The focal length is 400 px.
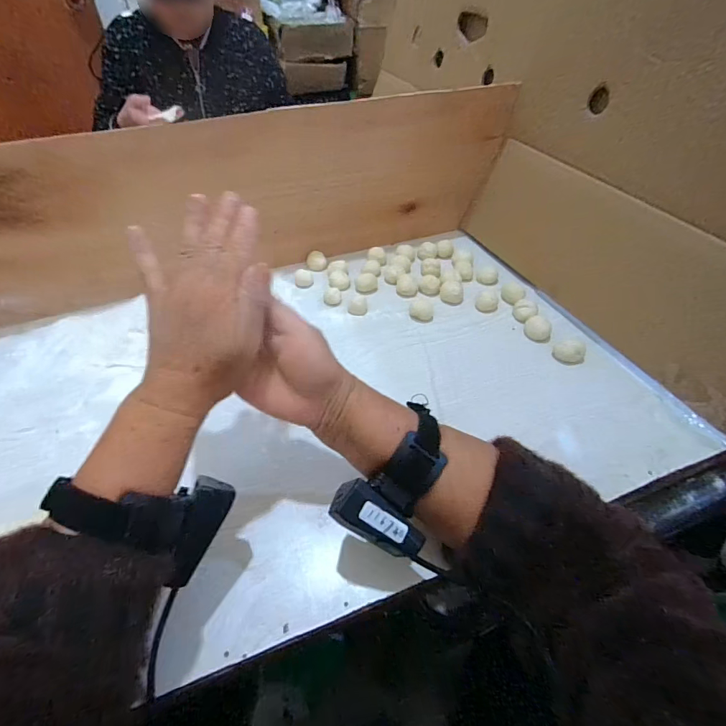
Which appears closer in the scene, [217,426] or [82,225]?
[217,426]

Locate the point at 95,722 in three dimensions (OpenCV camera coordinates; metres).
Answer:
(-0.140, 0.187, 0.221)

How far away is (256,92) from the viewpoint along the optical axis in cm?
96.7

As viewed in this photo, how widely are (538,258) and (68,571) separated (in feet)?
2.132

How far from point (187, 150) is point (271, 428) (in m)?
0.332

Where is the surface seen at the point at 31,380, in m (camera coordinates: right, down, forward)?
(-0.394, 0.019, 0.471)

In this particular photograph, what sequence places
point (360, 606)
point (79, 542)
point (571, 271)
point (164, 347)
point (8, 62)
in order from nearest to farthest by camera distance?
point (79, 542) → point (164, 347) → point (360, 606) → point (571, 271) → point (8, 62)

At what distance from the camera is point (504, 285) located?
588 millimetres

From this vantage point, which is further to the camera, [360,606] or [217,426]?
[217,426]

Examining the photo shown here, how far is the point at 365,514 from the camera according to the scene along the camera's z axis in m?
0.302

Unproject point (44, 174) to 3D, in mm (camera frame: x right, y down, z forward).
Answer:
(-345, -205, 414)

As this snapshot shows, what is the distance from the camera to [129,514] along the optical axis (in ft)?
0.828

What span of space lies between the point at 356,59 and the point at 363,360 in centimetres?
159.6

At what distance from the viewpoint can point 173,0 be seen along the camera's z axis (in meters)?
0.725

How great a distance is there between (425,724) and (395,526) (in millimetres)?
172

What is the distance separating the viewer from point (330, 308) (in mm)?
561

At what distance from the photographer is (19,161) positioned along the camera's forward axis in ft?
1.296

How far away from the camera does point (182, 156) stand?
448mm

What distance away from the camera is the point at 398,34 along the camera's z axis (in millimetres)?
778

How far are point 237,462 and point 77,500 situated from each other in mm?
169

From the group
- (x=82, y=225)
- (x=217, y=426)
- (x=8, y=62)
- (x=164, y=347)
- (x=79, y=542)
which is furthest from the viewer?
(x=8, y=62)

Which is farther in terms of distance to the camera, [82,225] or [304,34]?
[304,34]

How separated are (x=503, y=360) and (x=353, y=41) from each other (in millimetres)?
1615
